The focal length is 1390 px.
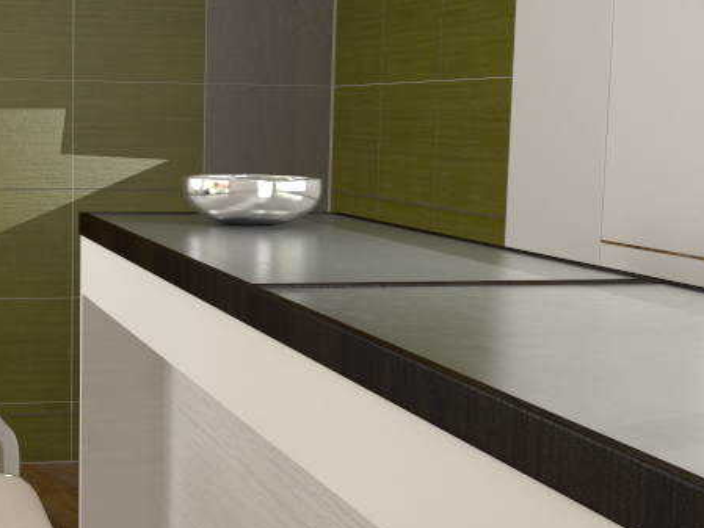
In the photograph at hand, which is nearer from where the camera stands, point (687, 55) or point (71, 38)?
point (687, 55)

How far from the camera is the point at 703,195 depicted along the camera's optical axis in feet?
10.8

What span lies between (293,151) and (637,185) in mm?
2267

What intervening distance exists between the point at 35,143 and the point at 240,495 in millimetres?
2839

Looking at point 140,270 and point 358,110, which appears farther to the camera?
point 358,110

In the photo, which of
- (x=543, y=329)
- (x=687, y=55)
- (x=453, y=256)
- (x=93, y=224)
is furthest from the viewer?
(x=687, y=55)

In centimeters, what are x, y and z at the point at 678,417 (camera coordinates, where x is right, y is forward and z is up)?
(26, 116, -12)

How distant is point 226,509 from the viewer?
2844 millimetres

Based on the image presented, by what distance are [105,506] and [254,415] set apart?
1.60 meters

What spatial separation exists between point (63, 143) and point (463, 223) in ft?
5.54

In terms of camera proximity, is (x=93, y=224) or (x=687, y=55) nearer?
(x=93, y=224)

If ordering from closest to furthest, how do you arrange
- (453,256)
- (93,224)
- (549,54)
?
1. (453,256)
2. (93,224)
3. (549,54)

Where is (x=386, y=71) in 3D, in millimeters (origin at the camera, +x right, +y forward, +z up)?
(119, 5096, 695)

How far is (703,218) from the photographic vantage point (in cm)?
329

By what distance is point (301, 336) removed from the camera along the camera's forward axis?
1.69m

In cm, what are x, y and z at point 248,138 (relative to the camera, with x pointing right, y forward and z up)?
(-41, 553, 50)

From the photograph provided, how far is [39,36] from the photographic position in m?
5.20

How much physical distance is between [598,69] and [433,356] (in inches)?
96.0

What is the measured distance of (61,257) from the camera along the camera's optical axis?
17.5ft

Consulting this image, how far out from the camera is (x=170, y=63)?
5.39 m

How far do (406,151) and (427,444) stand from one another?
362 cm

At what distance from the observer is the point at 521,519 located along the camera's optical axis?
1165 mm

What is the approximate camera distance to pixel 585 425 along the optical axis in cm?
112
